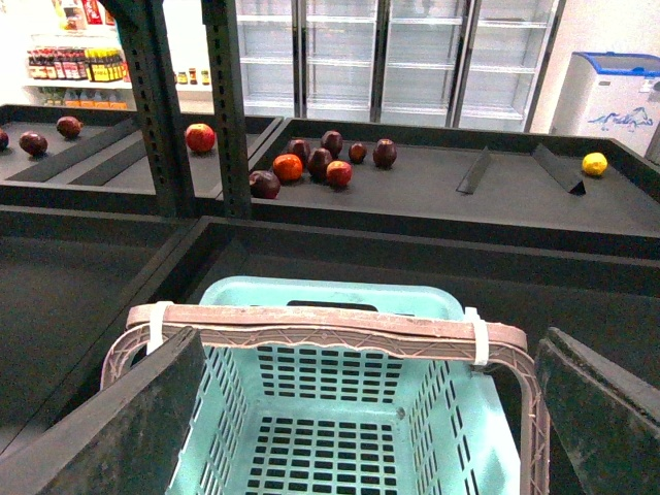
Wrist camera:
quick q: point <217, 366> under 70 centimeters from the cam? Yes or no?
yes
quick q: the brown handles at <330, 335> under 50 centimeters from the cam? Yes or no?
yes
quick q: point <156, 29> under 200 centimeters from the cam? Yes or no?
yes
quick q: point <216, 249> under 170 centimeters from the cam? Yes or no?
yes
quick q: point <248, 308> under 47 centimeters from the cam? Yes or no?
yes
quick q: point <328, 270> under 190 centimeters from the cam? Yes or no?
yes
